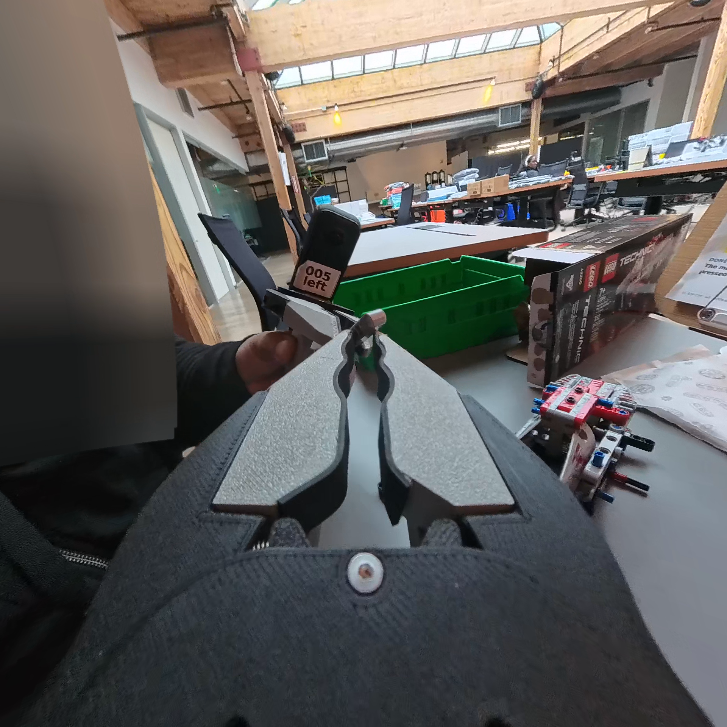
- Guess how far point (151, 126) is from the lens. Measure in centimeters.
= 374.9
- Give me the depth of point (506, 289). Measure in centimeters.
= 45.1
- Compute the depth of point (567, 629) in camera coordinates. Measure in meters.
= 0.044
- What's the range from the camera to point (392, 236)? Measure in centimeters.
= 147.1
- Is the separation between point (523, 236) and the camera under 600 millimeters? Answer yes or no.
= no
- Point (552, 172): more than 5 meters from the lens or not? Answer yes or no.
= no
